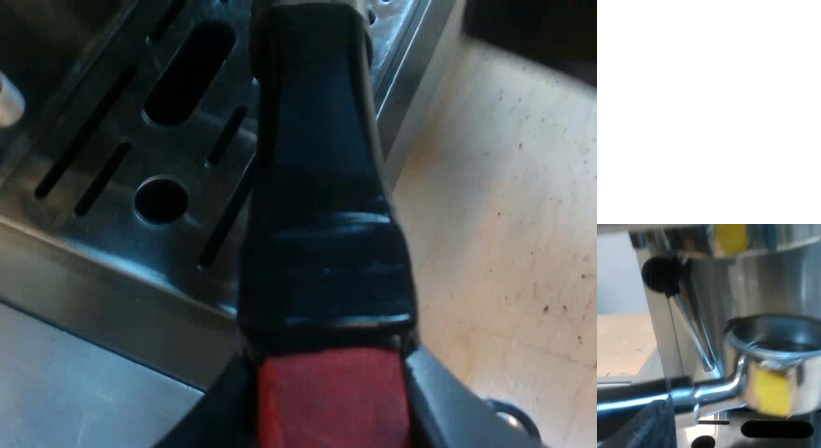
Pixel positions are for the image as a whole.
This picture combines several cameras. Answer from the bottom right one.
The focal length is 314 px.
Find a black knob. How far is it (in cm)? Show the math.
Pixel: (662, 274)
Endpoints: (642, 276), (681, 276)
Size in pixels = 681 − 642 = 39 px
Physical size ≈ 2.8 cm
Distance from the camera = focal length × physical size ÷ size in pixels = 314 × 2.8 ÷ 39 = 22.5 cm
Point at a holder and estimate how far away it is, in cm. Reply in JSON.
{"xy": [791, 364], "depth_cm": 14.2}
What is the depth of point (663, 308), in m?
0.257
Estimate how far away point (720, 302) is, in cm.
25.0
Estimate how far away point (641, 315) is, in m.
0.639
